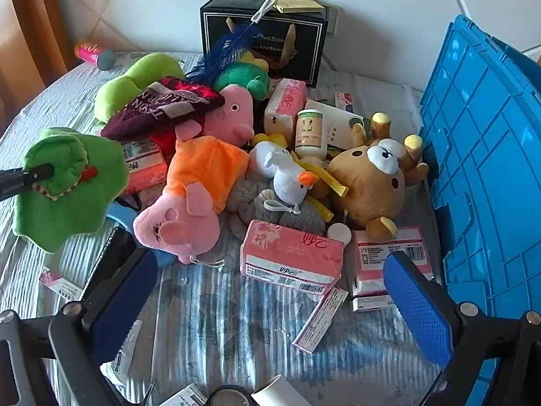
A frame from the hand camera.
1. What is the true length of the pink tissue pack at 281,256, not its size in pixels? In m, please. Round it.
approximately 0.12 m
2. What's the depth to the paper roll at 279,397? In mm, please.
approximately 240 mm
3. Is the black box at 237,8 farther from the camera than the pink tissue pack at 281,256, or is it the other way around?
the black box
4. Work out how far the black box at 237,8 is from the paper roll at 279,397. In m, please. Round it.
approximately 0.64 m
